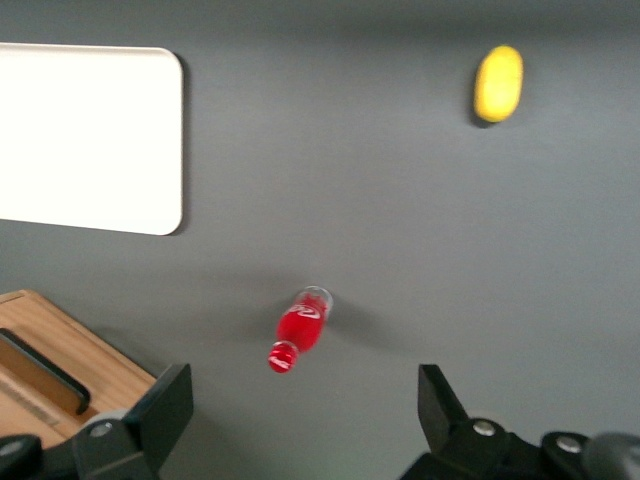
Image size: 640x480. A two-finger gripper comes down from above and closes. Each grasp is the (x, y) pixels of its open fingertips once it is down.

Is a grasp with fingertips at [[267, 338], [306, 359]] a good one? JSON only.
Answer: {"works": true}

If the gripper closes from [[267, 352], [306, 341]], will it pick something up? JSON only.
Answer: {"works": true}

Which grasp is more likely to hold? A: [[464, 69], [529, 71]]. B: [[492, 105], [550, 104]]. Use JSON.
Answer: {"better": "A", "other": "finger_hits_object"}

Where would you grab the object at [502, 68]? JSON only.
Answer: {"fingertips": [[467, 86], [523, 87]]}

